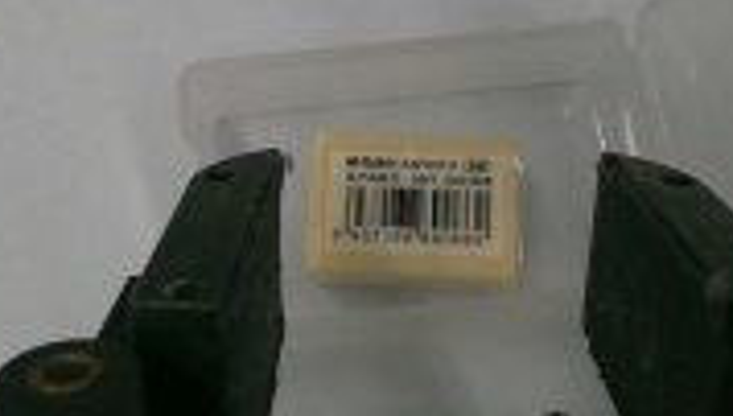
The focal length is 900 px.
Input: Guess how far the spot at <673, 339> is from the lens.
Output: roughly 3.1 inches
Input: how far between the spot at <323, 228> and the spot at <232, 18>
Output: roughly 1.9 inches
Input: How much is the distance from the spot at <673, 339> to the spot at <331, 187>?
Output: roughly 2.8 inches
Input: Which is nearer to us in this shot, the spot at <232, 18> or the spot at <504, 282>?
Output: the spot at <504, 282>
